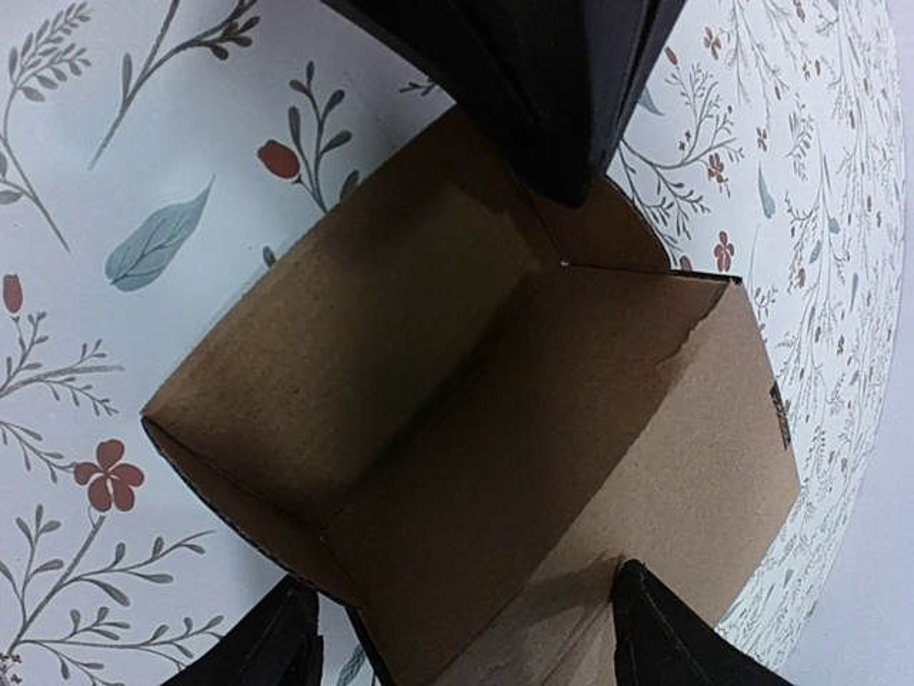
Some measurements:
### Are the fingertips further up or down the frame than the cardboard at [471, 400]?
Down

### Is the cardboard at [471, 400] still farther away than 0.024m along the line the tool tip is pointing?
Yes

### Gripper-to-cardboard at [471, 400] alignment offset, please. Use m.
Right by 0.002m, up by 0.023m

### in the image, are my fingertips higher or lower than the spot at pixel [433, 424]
Lower

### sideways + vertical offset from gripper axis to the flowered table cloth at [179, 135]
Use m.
Left by 0.063m, up by 0.091m

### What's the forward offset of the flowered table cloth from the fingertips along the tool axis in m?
0.037m

